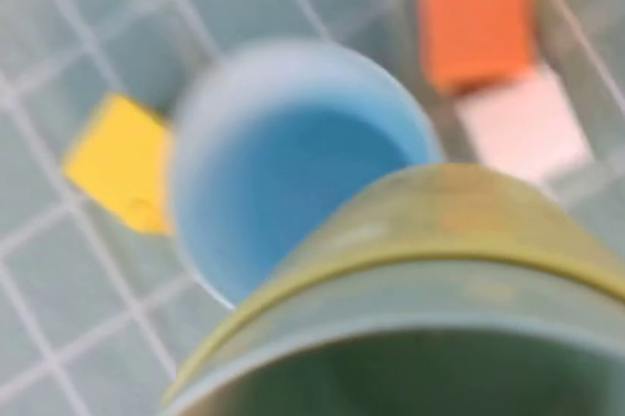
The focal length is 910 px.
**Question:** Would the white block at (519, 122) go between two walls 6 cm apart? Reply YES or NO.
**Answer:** YES

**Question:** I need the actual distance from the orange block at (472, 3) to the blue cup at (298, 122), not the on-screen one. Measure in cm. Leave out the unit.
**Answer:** 7.0

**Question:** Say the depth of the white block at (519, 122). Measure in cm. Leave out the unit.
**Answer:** 31.4

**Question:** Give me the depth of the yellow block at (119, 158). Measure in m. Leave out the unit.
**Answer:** 0.317

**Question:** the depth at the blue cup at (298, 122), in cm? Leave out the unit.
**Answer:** 31.0

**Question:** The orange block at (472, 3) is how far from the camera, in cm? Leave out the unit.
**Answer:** 30.7

